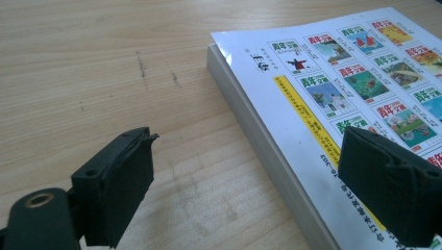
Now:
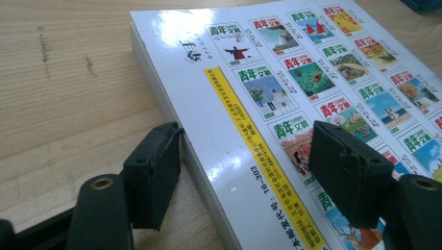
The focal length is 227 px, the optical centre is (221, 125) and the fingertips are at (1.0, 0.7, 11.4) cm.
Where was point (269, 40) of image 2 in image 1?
[324, 52]
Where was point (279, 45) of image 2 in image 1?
[333, 57]
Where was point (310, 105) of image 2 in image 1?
[366, 107]
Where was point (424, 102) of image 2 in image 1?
out of view
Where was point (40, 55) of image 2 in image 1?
[139, 72]
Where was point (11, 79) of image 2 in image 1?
[122, 90]
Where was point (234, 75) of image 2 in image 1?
[297, 82]
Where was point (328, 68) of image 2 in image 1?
[381, 75]
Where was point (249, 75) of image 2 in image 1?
[310, 82]
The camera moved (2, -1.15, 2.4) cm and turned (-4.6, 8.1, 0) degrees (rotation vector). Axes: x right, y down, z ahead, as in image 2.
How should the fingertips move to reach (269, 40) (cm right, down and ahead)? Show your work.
Match in image 1: (324, 52)
Lens distortion: small
Corrected for the turn = (324, 52) rotated by (4.6, -8.1, 0) degrees = (290, 36)
Shift in x = 290 - 269 = 21 px
Pixels from centre = 290 - 221 = 69 px
Depth = (focal length × move right - pixels from centre × move ahead) / shift = (227 × 2 - 69 × 2.4) / 21 = (454 - 165.6) / 21 = 288.4 / 21 = 13.7 cm
Right of the camera = (x - centre x) × depth / focal length = (269 - 221) × 13.7 / 227 = 2.9 cm
Down from the camera = (y - centre y) × depth / focal length = (40 - 125) × 13.7 / 227 = -5.1 cm
Offset = (right, down, depth) - fingertips = (2.9, -5.1, 13.7) - (1.0, 0.7, 11.4) = (1.9, -5.8, 2.3) cm
Between the fingers? no
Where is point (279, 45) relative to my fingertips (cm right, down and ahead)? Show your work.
Match in image 1: (333, 57)
Lens distortion: small
Corrected for the turn = (333, 57) rotated by (4.6, -8.1, 0) degrees = (298, 41)
Shift in x = 298 - 279 = 19 px
Pixels from centre = 298 - 221 = 77 px
Depth = (focal length × move right - pixels from centre × move ahead) / shift = (227 × 2 - 77 × 2.4) / 19 = (454 - 184.8) / 19 = 269.2 / 19 = 14.2 cm
Right of the camera = (x - centre x) × depth / focal length = (279 - 221) × 14.2 / 227 = 3.6 cm
Down from the camera = (y - centre y) × depth / focal length = (45 - 125) × 14.2 / 227 = -5.0 cm
Offset = (right, down, depth) - fingertips = (3.6, -5.0, 14.2) - (1.0, 0.7, 11.4) = (2.6, -5.7, 2.8) cm
Between the fingers? no
